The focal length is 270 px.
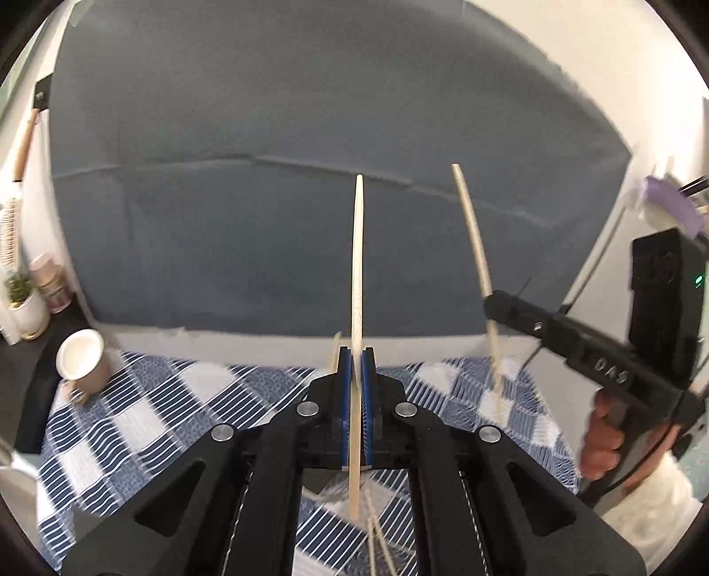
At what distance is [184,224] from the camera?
1.036 feet

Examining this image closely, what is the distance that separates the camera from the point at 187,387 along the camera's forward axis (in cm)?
35.6

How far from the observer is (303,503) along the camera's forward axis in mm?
270

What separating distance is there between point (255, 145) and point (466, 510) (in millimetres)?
349

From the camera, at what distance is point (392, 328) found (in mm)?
529

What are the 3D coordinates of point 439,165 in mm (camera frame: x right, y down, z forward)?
(118, -168, 333)

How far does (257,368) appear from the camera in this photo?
1.400 feet

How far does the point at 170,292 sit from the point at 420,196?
41.8cm

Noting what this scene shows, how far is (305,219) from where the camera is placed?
35.1cm

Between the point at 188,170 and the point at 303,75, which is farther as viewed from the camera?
the point at 188,170

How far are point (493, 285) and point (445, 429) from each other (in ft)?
1.677

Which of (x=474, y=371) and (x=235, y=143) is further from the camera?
(x=474, y=371)

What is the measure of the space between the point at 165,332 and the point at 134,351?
76 millimetres

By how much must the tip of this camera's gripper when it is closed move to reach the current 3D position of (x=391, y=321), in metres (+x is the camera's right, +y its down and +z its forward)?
(0.074, 0.029, 0.386)

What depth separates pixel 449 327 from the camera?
22.31 inches

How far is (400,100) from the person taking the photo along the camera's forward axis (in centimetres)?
27.1

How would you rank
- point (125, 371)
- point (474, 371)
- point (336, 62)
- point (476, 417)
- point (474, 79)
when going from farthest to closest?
point (474, 371), point (476, 417), point (125, 371), point (474, 79), point (336, 62)

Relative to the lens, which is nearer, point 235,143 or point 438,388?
point 235,143

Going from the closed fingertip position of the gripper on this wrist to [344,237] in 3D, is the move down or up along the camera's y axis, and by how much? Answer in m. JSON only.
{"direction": "up", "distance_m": 0.106}

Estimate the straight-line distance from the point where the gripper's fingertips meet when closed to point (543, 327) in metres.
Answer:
0.113

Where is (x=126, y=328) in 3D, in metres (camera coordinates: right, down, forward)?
(-0.455, 0.081, 0.403)

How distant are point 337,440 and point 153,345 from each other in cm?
49.8

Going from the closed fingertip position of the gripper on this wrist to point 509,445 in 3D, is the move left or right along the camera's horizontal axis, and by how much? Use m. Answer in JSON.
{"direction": "right", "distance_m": 0.043}

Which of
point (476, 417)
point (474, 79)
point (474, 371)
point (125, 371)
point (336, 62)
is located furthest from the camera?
point (474, 371)

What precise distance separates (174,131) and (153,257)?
0.194 m

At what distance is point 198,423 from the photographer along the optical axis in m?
0.317

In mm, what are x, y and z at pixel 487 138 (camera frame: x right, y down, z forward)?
(192, -215, 313)
